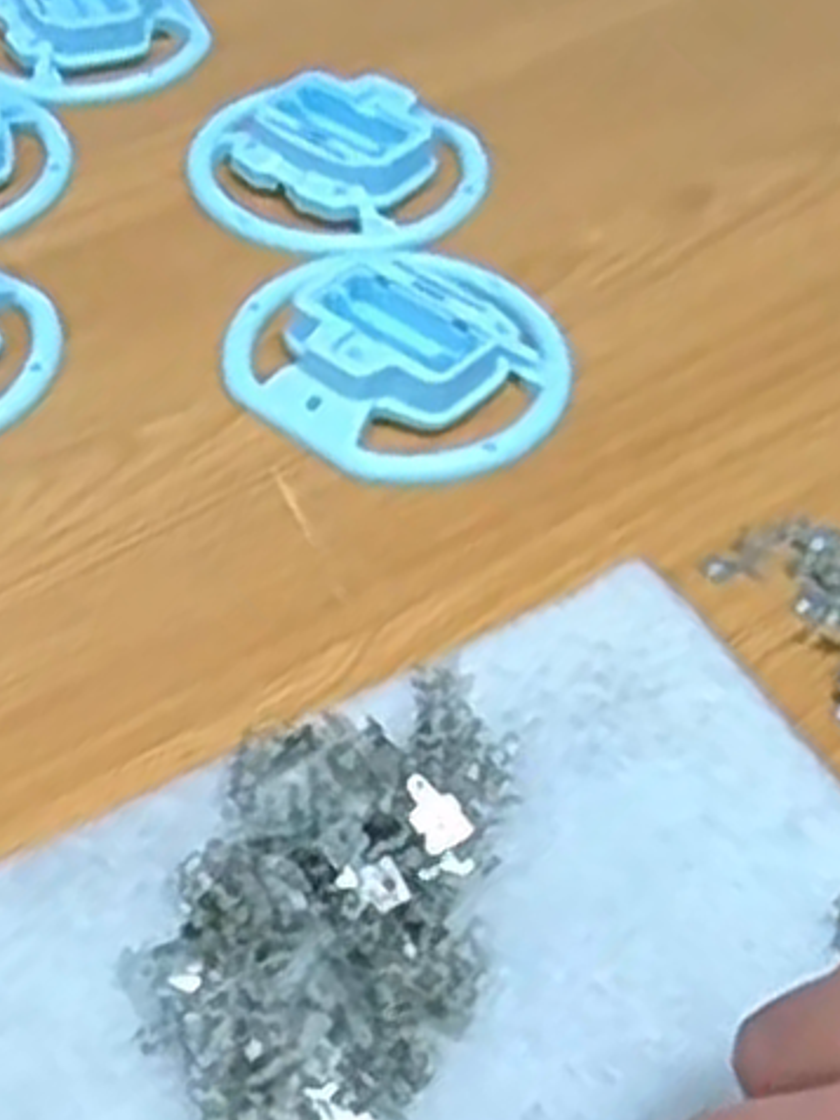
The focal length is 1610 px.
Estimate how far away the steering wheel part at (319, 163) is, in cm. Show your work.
Edge pixels: (186, 163), (489, 163)
Physical size ≈ 10.7 cm
Size in pixels = 489 - 186 = 303 px
Distance from the camera = focal length * physical size / size in pixels = 1610 * 10.7 / 303 = 56.9 cm
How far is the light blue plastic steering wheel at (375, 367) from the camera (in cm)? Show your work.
Edge pixels: (220, 367), (572, 367)
Physical size ≈ 10.8 cm
Size in pixels = 572 - 220 = 352 px
Distance from the camera = focal length * physical size / size in pixels = 1610 * 10.8 / 352 = 49.4 cm
